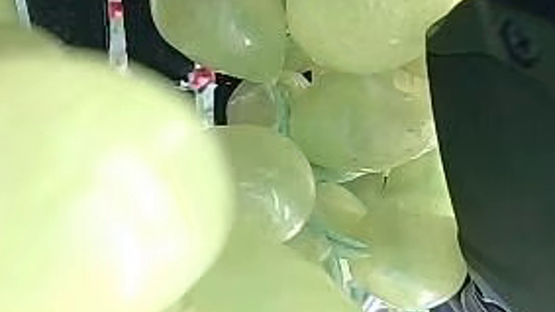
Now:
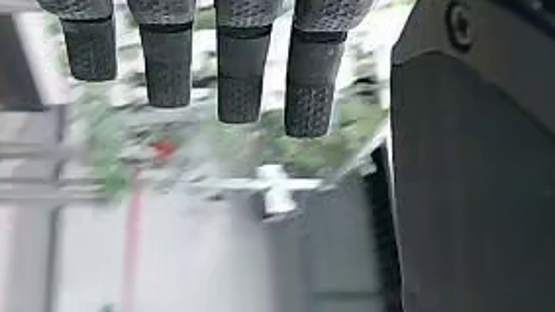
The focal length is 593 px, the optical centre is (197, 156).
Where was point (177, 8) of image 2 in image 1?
moved
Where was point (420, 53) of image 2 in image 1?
on the gripper
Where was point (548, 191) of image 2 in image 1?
on the gripper
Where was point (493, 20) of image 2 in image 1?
on the gripper
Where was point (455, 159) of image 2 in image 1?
on the gripper
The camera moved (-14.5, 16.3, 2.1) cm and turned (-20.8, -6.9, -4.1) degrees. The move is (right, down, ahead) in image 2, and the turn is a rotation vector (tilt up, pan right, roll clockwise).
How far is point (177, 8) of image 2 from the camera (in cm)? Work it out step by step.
Match in image 1: it moved, so can't triangulate
Depth by eye: about 15.5 cm
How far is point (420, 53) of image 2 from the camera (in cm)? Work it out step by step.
Match in image 1: it moves with the camera, so can't triangulate
Depth by eye: about 7.6 cm
